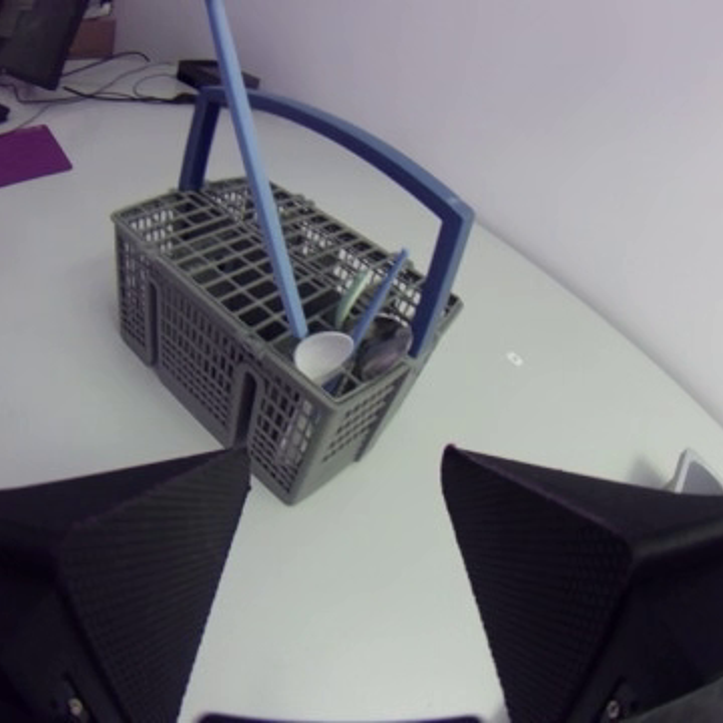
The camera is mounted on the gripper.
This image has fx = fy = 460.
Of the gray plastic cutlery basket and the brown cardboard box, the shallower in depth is the gray plastic cutlery basket.
